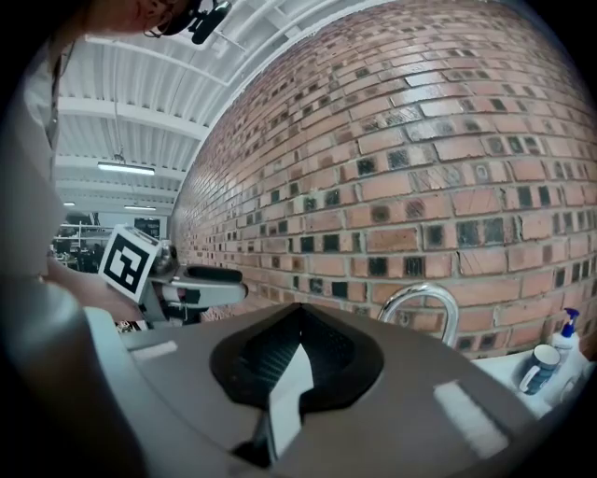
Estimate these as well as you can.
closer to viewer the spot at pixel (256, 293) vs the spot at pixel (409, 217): spot at pixel (409, 217)
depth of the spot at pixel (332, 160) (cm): 36.5
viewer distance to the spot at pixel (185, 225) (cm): 190.4
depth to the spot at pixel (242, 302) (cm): 66.5
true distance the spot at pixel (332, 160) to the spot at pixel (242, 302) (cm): 74.8
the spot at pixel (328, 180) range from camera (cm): 37.4
